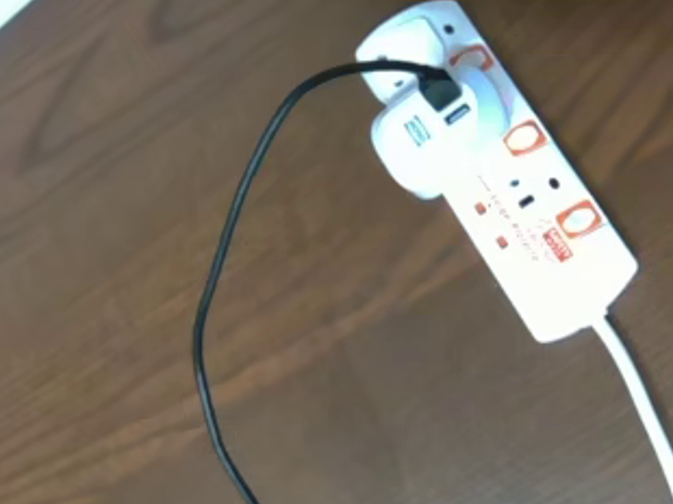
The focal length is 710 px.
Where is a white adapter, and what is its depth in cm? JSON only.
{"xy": [465, 146], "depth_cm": 35.9}
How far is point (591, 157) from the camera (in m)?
0.39
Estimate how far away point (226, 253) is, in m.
0.46
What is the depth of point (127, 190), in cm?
48.8
